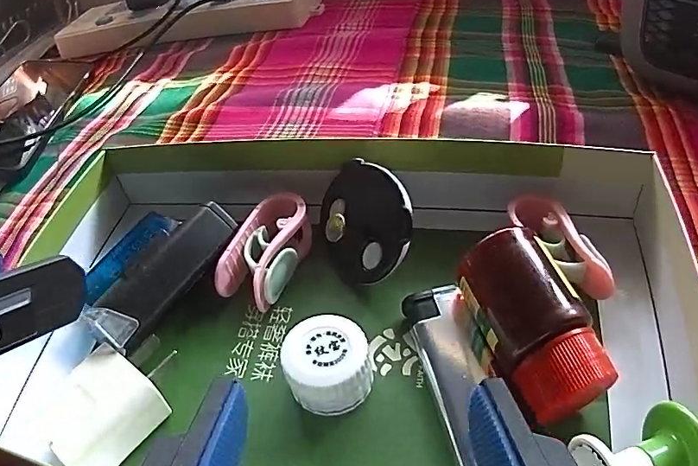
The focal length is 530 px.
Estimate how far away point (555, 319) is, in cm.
14.0
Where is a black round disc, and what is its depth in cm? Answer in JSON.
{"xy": [366, 223], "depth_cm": 18.8}
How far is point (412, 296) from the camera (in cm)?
17.7
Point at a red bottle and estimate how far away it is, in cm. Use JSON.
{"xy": [530, 318], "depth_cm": 14.3}
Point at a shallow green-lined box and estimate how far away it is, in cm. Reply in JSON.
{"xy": [669, 266], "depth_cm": 16.2}
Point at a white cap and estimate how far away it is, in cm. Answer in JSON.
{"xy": [327, 361], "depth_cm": 15.3}
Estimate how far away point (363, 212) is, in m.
0.190
